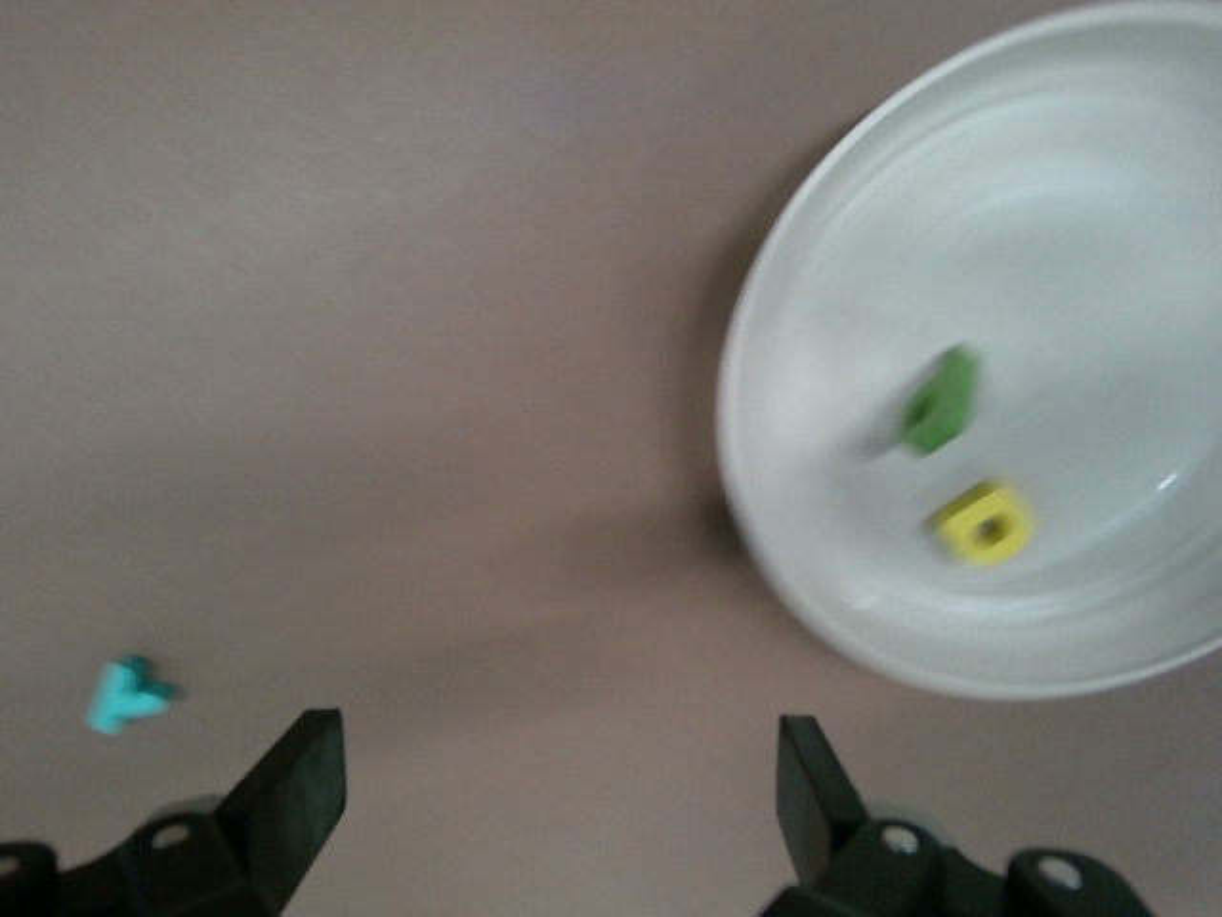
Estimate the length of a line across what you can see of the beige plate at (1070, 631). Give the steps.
Actual size ≈ 19.2 cm
Edges: (969, 50), (969, 696)
Apparent size = 696 - 50 = 646 px
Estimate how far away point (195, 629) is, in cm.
28.1
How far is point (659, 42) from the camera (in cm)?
20.7
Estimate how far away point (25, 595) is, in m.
0.280
